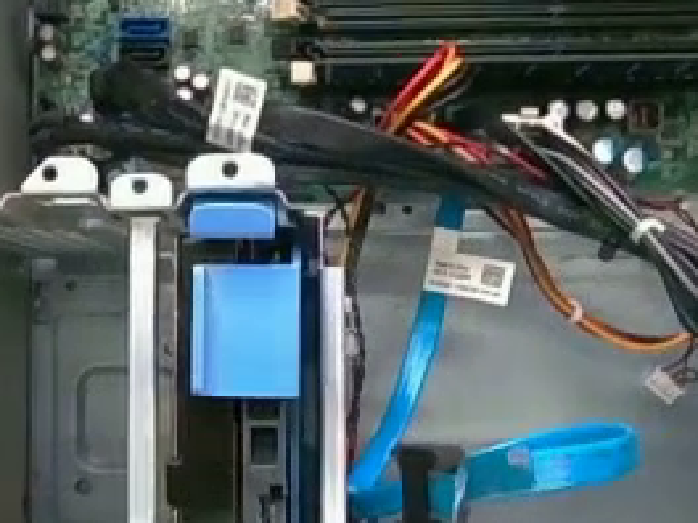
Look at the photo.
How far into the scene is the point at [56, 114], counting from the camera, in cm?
Around 33.9 cm.

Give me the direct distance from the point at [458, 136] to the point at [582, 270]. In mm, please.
That's roughly 77 mm.

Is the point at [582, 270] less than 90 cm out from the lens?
yes

